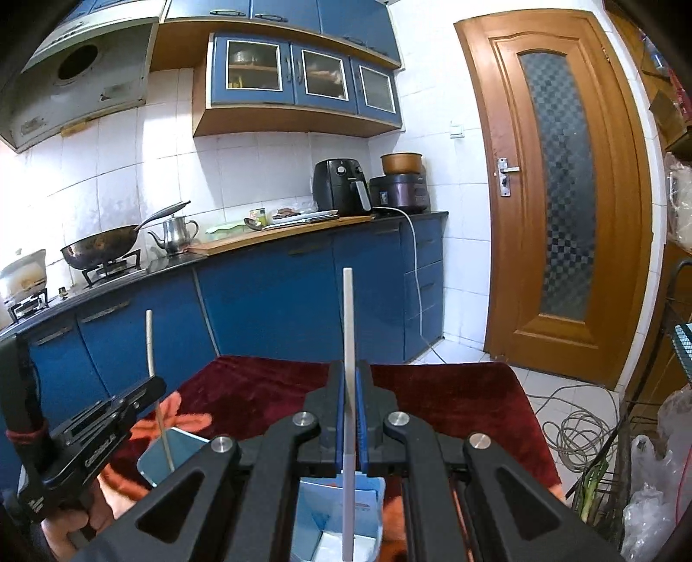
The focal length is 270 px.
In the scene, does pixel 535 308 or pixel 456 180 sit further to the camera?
pixel 456 180

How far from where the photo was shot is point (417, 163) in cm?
120.0

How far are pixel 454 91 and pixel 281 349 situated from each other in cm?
148.1

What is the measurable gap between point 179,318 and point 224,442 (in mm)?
684

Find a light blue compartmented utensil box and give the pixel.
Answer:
[371,506]

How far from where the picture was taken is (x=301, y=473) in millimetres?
63

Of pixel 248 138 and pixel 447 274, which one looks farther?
pixel 447 274

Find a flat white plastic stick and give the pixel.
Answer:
(348,328)

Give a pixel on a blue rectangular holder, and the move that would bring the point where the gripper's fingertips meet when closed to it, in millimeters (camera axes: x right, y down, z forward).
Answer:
(171, 458), offset (-158, 105, 38)

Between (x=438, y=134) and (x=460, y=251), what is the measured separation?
26.19 inches

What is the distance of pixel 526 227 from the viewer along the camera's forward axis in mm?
954

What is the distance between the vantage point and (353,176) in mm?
1103

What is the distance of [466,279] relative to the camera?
1.370m

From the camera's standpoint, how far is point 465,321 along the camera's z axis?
1453 millimetres

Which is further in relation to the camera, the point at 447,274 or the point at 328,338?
the point at 447,274

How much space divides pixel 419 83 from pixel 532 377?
171.0 centimetres

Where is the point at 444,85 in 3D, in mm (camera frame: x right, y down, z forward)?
(521, -1147, 1000)

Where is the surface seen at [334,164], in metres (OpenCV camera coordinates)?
(-0.057, -0.602, 1.064)

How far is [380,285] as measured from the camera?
1110mm

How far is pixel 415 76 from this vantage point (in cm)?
108.5

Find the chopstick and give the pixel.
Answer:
(150,341)
